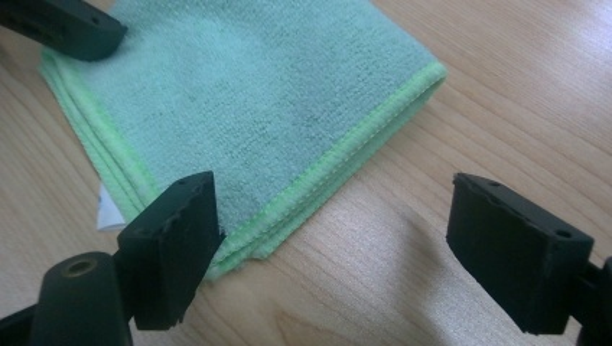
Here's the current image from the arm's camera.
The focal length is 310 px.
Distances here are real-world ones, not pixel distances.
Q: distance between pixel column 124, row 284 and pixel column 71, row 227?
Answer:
7.0 centimeters
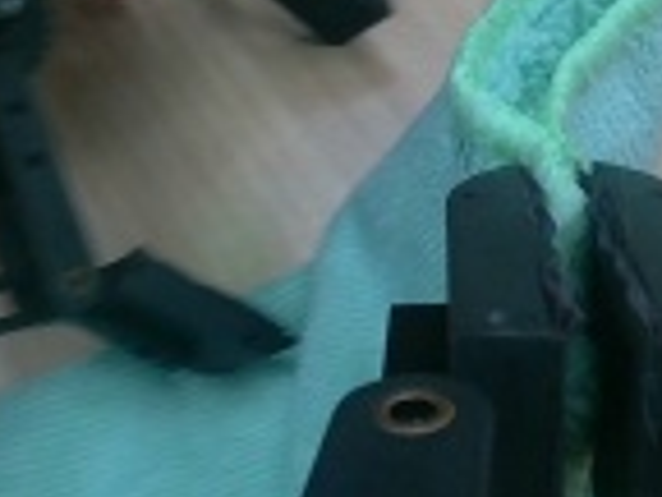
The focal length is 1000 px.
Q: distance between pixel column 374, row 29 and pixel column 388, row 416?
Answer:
21.4 centimeters
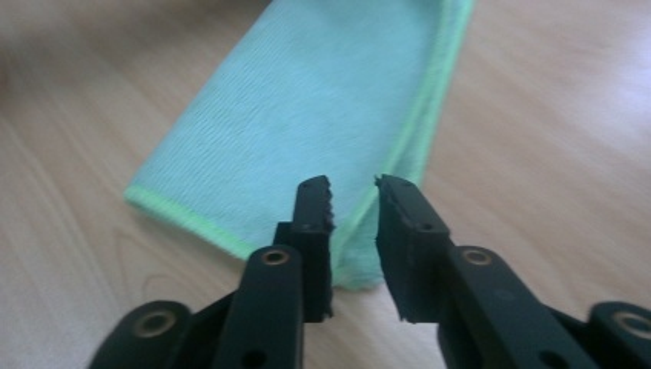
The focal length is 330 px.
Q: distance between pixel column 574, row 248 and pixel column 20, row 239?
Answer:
26.5 centimeters
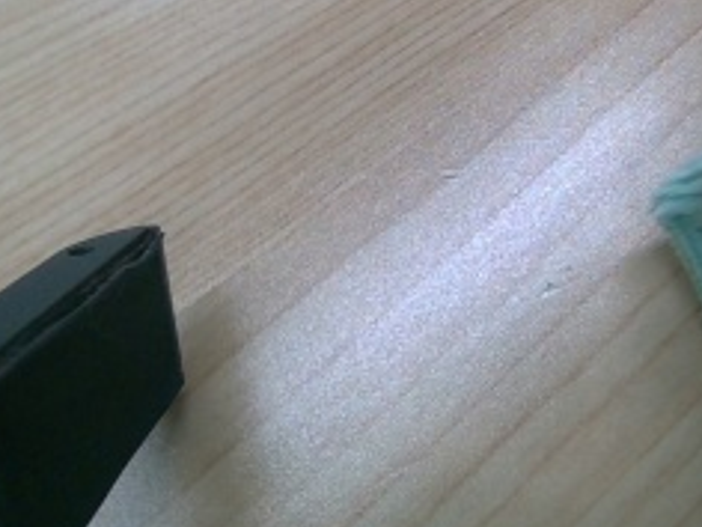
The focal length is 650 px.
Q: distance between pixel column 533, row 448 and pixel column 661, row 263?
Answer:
3.6 centimeters
